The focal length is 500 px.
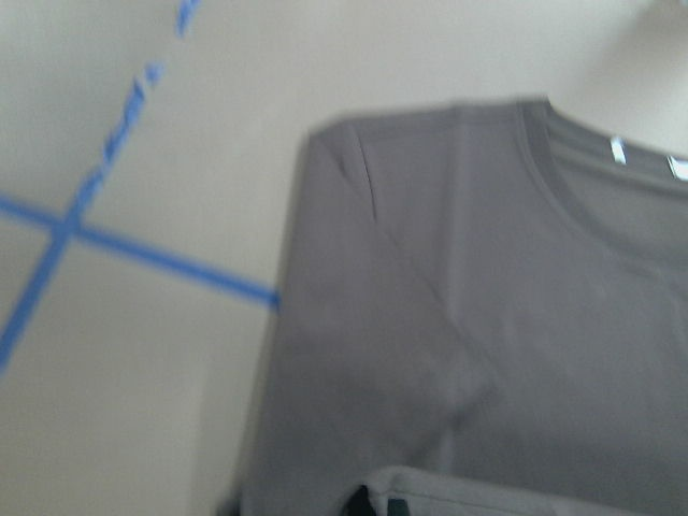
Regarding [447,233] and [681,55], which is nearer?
[447,233]

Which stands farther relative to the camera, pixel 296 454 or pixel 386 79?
pixel 386 79

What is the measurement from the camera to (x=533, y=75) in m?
0.384

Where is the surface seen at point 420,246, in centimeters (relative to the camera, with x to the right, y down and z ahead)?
(4.8, -0.9, 31.2)

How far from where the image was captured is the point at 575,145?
1.209 ft

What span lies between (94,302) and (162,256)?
0.042 m

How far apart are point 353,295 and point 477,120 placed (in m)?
0.163

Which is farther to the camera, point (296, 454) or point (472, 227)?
point (472, 227)

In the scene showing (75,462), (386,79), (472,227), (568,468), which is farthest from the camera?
(386,79)

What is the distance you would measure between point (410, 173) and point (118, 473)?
238 millimetres

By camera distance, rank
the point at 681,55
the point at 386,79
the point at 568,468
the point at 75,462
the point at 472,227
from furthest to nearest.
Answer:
1. the point at 681,55
2. the point at 386,79
3. the point at 472,227
4. the point at 568,468
5. the point at 75,462

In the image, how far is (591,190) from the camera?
1.173 ft

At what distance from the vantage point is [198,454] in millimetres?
249

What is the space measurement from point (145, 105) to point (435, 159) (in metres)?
0.188

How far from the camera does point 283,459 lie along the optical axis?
0.833 feet

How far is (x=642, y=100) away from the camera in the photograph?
1.316ft

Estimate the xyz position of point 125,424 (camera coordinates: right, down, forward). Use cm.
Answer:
(-10.8, 8.1, 24.6)

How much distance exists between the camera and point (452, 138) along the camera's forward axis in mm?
347

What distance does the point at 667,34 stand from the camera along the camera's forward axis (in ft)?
1.428

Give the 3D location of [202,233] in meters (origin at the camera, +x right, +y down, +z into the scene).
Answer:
(-0.081, -0.016, 0.287)

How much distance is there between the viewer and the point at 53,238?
268 mm

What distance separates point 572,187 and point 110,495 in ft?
1.112

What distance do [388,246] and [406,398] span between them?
0.298ft
